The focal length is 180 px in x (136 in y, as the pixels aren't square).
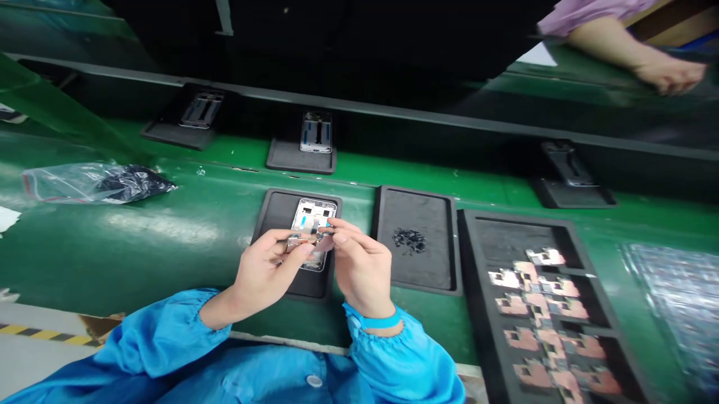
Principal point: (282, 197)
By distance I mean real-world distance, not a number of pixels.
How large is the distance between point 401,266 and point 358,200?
0.598 feet

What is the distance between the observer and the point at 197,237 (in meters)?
0.346

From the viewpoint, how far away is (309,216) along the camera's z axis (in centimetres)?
35.0

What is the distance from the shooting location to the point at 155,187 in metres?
0.352

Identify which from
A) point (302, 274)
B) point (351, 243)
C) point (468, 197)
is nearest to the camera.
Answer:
point (351, 243)

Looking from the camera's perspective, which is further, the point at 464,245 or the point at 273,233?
the point at 464,245

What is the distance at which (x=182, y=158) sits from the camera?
15.92 inches

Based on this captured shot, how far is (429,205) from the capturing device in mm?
376

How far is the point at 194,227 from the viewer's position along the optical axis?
0.355 metres

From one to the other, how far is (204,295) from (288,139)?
43.2 centimetres

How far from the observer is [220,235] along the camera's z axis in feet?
1.145

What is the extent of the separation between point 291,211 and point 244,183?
0.134 m

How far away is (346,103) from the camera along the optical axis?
0.485 metres

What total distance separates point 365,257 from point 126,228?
43.4cm

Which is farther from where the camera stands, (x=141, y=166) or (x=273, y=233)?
(x=141, y=166)

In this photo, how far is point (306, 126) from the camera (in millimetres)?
441

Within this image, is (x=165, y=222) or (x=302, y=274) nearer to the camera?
(x=302, y=274)

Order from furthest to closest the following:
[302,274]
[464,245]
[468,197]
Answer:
[468,197]
[464,245]
[302,274]

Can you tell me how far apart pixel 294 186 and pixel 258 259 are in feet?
0.760

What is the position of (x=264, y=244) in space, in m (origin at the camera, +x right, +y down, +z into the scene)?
(-0.021, 0.071, 0.199)

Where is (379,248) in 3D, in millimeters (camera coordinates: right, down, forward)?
(128, 90, 231)

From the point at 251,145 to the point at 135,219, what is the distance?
0.327 metres

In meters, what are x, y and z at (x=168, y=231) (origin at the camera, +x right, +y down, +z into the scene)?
(-0.229, 0.090, 0.350)
